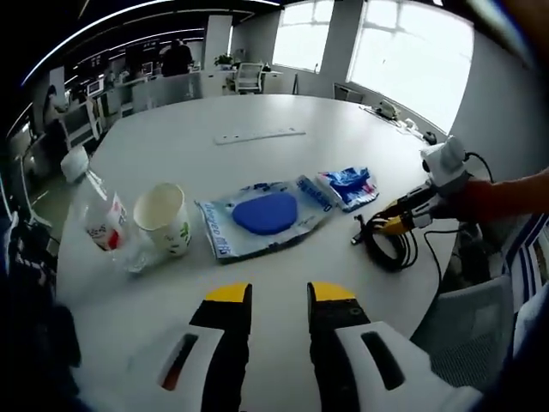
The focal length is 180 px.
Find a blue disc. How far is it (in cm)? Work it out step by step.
Location: (271, 214)
Edge pixels: (238, 223), (296, 207)
Size in the image = sqrt((296 - 238)**2 + (223 - 207)**2) = 60 px
Real size ~ 9.9 cm
Distance from the camera = focal length * real size / size in the image = 180 * 9.9 / 60 = 29.7 cm
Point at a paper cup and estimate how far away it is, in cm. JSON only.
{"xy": [160, 215], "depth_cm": 20.3}
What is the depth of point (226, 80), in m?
2.85
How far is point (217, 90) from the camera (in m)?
2.49
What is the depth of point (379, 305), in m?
0.20
